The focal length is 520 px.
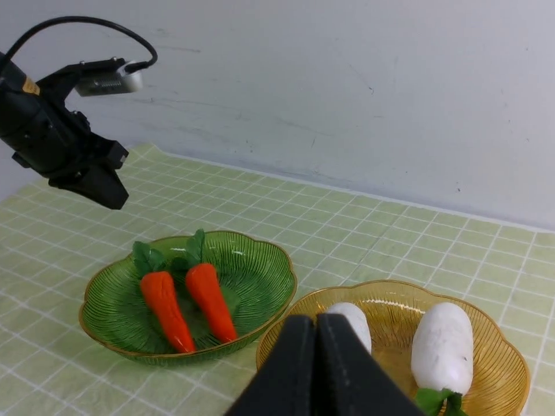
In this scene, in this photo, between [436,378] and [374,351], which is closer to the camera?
[436,378]

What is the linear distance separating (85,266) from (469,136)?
0.59 meters

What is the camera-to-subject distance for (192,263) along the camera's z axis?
2.262 ft

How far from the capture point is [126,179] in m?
1.03

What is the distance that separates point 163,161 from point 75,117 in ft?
1.93

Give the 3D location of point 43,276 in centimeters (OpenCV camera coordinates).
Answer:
(-32.2, 9.5, 73.8)

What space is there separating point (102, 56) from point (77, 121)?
2.136 ft

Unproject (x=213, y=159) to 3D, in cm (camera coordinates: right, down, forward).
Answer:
(-13.1, -9.9, 108.2)

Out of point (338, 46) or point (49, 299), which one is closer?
point (49, 299)

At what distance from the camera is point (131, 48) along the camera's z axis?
1.05m

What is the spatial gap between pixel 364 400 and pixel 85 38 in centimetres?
116.8

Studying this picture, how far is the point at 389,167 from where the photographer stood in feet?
2.85

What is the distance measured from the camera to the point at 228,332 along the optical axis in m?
0.58

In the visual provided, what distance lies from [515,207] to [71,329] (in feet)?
2.09

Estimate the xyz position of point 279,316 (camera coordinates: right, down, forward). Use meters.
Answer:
(0.002, 0.119, 0.569)

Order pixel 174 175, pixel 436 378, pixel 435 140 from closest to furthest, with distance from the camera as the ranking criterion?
pixel 436 378 → pixel 435 140 → pixel 174 175

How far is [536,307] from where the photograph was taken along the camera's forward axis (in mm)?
610

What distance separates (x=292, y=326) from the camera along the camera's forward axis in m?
0.11

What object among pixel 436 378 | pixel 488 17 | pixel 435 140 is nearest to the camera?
pixel 436 378

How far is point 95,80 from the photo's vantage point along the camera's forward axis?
546 mm

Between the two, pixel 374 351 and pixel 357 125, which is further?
pixel 357 125

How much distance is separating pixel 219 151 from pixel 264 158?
107 mm

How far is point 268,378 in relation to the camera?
0.283ft
